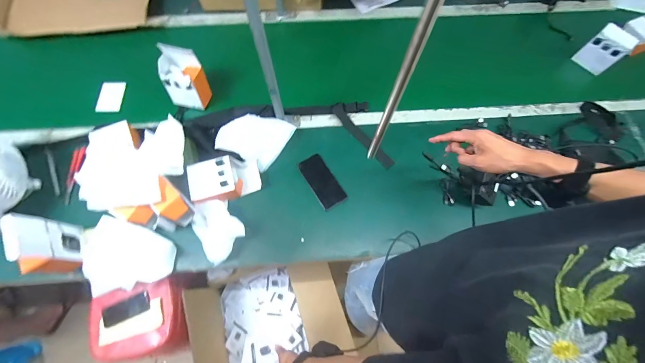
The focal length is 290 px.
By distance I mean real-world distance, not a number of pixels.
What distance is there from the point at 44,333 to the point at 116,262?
0.981 meters

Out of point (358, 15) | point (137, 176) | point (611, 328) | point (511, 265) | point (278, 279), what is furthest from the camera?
point (278, 279)

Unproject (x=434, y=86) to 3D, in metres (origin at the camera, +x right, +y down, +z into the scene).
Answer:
(0.482, -0.408, 1.231)

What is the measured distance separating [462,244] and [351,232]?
0.338m

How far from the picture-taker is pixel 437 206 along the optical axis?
2.573 feet

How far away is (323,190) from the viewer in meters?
0.789

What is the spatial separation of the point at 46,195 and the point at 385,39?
1.195m

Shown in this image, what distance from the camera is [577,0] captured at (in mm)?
1011

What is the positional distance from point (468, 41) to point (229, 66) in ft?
3.063

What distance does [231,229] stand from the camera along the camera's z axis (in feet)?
2.278

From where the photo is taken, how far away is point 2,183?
656 mm

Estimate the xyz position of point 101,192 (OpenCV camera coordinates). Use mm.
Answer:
(-512, 26, 662)

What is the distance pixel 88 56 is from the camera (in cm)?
103.7

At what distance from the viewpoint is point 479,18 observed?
103.5 centimetres

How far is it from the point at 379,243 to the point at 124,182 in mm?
643

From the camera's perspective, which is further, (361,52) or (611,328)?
(361,52)

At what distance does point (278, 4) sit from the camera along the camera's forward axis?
38.11 inches

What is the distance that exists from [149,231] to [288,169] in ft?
1.266

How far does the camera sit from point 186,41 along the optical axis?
40.40 inches

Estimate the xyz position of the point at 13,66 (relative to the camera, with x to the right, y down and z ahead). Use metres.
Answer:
(-1.079, -0.401, 0.999)

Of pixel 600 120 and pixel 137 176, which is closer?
pixel 137 176

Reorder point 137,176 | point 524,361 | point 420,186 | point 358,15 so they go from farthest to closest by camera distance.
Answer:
point 358,15, point 420,186, point 137,176, point 524,361

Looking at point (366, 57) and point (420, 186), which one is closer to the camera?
point (420, 186)
